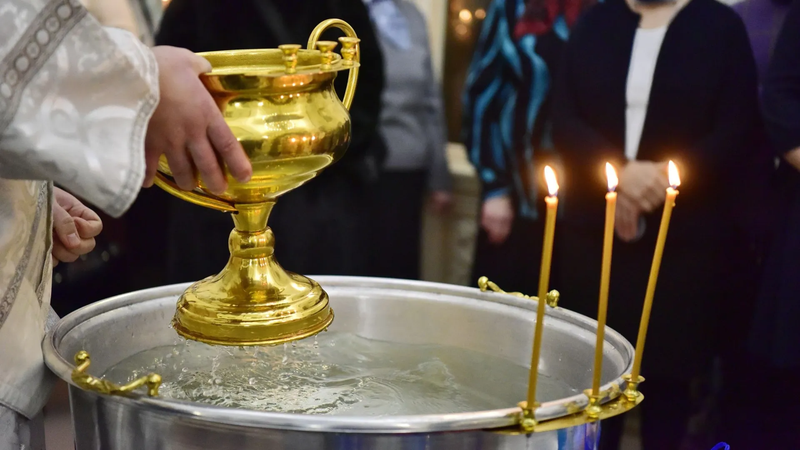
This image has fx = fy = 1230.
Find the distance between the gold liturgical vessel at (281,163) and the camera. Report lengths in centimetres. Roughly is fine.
115
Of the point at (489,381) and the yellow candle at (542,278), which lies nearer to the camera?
yellow candle at (542,278)
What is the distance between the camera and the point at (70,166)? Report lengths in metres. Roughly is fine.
1.03
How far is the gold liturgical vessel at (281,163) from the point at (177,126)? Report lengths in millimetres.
120
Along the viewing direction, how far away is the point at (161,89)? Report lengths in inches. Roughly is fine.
42
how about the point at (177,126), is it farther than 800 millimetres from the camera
Yes
